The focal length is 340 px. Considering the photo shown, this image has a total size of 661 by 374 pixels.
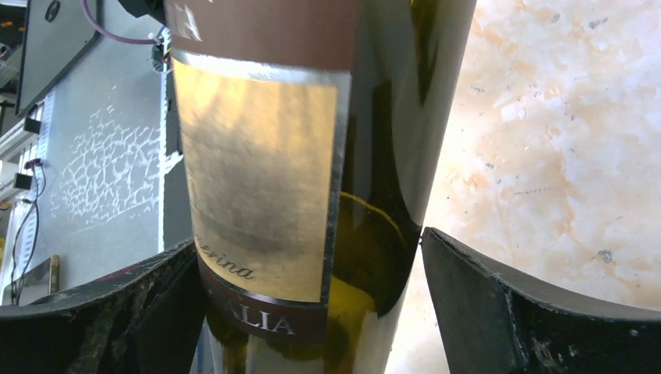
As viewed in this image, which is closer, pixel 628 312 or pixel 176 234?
pixel 628 312

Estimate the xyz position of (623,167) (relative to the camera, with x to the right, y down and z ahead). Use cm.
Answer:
(17.7, -1.3, 20.1)

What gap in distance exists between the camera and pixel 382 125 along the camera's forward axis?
0.07m

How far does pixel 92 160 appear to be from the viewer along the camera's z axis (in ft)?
1.76

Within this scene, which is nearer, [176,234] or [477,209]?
[477,209]

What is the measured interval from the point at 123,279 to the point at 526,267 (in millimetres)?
223

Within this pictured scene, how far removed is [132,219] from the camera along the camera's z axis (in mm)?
443

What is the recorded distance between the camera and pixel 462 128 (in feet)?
0.84

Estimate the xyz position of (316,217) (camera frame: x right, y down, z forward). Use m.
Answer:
(-0.003, 0.006, 0.072)

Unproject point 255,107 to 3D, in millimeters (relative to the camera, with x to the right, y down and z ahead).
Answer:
(-14, -15, 62)

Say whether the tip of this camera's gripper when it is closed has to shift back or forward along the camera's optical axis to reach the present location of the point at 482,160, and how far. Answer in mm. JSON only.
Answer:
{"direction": "forward", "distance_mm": 94}

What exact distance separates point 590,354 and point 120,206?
52.9 cm

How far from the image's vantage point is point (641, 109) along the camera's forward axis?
0.666ft

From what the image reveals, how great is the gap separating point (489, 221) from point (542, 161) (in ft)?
0.17

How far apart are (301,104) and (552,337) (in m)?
0.06

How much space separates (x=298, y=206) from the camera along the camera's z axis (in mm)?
70

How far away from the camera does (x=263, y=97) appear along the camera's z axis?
0.200ft

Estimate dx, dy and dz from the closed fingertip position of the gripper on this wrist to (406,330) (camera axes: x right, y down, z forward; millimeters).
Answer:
(59, 83, 96)

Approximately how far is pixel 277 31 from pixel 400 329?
239 millimetres

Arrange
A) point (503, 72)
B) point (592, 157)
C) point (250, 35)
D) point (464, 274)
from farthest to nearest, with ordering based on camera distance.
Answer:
1. point (503, 72)
2. point (592, 157)
3. point (464, 274)
4. point (250, 35)

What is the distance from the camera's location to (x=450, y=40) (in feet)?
0.24

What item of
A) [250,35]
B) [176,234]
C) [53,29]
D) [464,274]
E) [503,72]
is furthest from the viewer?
[53,29]

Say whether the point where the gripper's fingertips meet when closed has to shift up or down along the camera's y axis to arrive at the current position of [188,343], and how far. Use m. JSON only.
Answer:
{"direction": "down", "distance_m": 0.030}

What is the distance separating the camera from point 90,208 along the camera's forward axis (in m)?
0.51

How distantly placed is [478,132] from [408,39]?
0.681 ft

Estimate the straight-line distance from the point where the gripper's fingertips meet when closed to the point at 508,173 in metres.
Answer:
0.16

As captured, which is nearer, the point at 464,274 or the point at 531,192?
the point at 464,274
